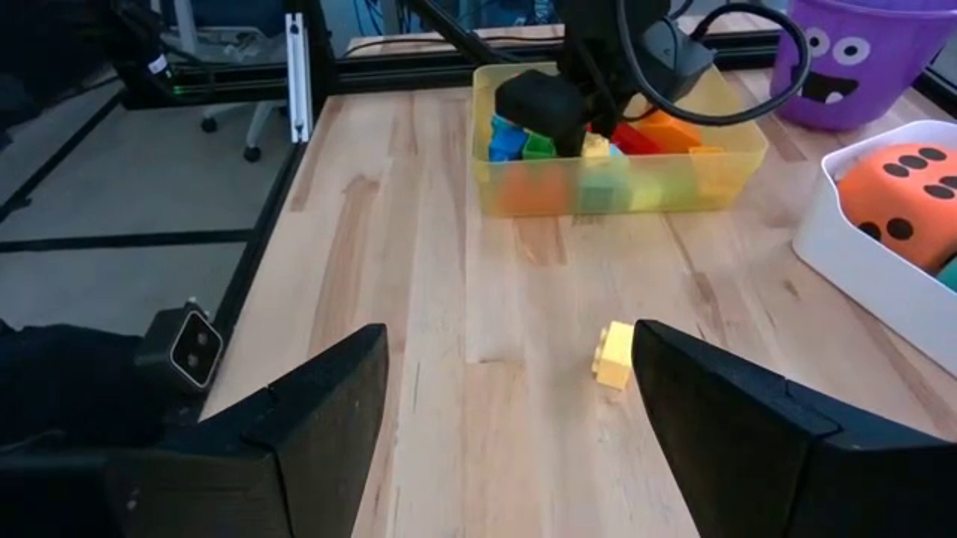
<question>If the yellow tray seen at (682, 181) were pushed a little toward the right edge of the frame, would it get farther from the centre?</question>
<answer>Yes.</answer>
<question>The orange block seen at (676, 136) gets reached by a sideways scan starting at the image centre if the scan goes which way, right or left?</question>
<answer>Right.</answer>
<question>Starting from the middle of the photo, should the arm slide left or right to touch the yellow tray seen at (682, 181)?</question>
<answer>Right.</answer>
